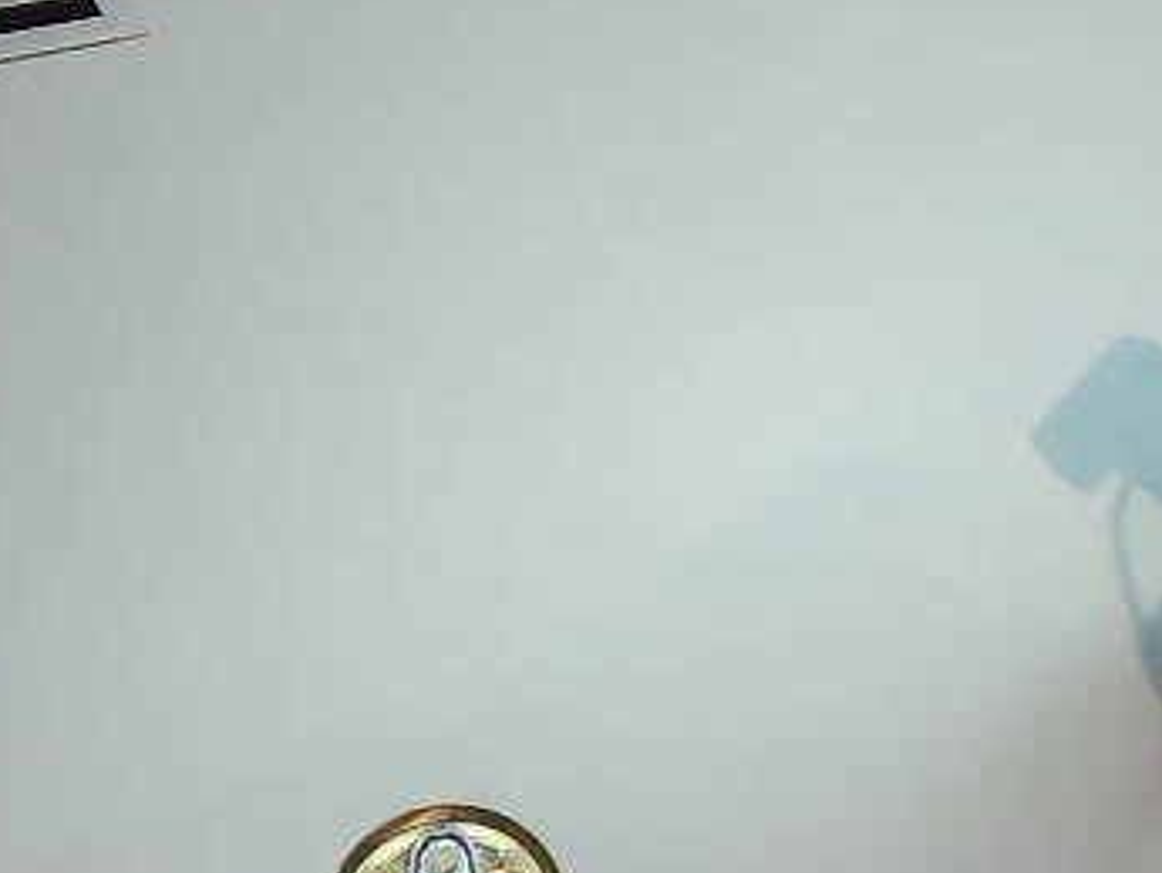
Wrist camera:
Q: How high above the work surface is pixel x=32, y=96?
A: 0.0 in.
